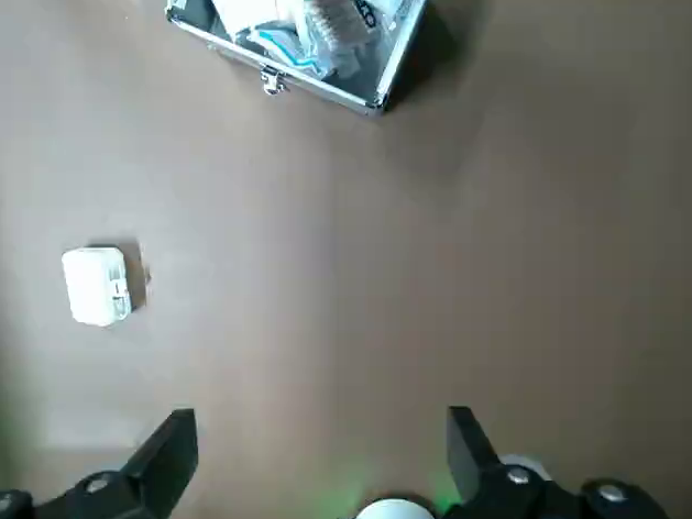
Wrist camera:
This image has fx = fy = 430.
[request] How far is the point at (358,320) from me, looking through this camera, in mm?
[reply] About 632 mm from the camera.
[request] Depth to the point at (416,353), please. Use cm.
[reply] 63.6 cm, roughly.
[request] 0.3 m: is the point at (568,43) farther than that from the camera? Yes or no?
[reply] Yes
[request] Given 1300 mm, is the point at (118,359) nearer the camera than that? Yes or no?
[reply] Yes
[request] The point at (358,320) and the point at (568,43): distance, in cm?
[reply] Around 45.5 cm.
